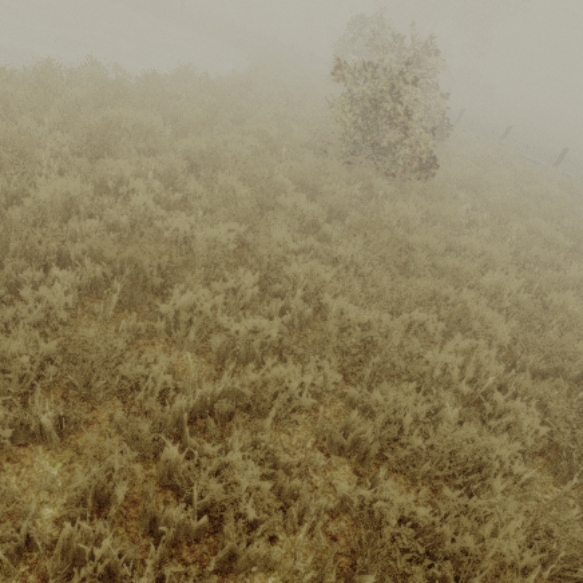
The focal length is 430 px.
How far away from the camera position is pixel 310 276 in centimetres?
535

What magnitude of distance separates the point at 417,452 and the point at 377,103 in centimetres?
785

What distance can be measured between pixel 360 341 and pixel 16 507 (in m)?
3.29

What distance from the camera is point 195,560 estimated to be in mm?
2679

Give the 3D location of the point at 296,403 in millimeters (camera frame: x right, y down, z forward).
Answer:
(20, 887, 3503)

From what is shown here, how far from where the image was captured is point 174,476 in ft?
9.67

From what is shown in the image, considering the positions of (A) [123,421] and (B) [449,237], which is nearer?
(A) [123,421]

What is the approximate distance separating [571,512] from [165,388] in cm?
312

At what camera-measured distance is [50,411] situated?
9.32 ft

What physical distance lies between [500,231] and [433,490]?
668 cm

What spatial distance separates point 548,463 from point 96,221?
5400mm

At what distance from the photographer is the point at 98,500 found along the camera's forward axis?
107 inches

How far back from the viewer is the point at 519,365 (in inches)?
196

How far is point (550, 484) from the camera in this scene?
13.7 feet

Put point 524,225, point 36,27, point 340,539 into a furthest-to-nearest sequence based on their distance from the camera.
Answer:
point 36,27
point 524,225
point 340,539

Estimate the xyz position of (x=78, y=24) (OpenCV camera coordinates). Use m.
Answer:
(-10.92, -13.65, 20.32)

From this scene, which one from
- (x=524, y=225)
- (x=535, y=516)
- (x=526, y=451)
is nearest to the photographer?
(x=535, y=516)

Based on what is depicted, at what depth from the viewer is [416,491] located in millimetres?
3634

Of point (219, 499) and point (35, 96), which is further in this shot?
point (35, 96)

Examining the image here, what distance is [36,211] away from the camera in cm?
441

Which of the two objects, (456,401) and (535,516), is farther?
(456,401)

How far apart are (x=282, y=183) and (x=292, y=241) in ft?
5.56

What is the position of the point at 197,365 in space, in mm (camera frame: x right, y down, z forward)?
(-877, 668, 3884)
